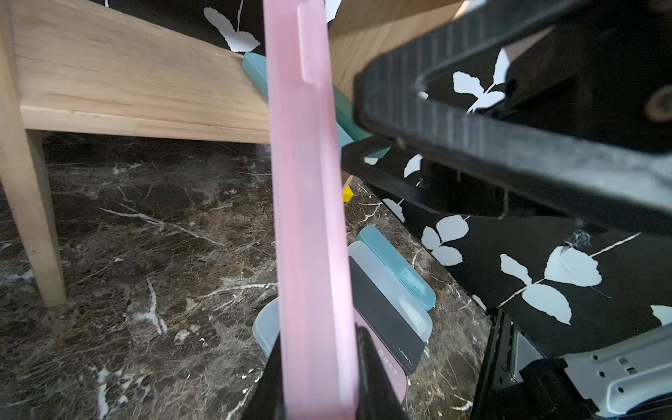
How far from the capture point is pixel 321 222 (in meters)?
0.06

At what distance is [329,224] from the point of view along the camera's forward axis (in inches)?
2.45

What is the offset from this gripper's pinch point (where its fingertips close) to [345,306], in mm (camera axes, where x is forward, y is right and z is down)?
(-34, 4, -25)

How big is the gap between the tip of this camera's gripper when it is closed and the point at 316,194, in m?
0.06

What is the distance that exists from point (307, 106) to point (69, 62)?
8.53 inches

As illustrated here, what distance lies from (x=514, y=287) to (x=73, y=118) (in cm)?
87.7

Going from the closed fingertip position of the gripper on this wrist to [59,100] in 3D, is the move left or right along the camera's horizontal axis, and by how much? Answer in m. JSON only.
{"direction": "left", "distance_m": 0.163}

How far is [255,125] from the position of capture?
241 mm

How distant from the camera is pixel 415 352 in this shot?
397 millimetres

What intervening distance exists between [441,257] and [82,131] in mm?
828

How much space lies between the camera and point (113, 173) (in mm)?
367

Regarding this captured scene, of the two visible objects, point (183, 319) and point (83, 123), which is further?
point (183, 319)

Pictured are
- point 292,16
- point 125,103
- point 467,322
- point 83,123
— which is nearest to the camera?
point 292,16

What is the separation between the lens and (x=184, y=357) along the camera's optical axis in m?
0.26

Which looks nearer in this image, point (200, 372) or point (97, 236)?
point (200, 372)

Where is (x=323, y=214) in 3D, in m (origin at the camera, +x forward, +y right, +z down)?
(0.062, -0.002, 0.002)

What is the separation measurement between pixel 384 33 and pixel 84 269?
0.49 meters

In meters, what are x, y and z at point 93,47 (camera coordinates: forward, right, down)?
(0.191, -0.193, -0.120)

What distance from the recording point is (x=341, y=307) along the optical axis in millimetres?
61

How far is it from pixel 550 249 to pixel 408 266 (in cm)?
37.4

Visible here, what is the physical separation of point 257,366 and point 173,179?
0.32 m

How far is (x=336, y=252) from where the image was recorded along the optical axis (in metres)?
0.06

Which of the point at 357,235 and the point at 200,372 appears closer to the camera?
the point at 200,372

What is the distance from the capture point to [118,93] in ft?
0.56

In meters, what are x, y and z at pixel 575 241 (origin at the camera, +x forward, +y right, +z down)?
(0.560, 0.585, 0.083)

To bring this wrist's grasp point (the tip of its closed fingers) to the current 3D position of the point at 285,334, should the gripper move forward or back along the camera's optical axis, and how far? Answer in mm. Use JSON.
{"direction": "back", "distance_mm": 37}

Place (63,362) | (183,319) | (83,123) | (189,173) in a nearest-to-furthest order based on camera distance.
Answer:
1. (83,123)
2. (63,362)
3. (183,319)
4. (189,173)
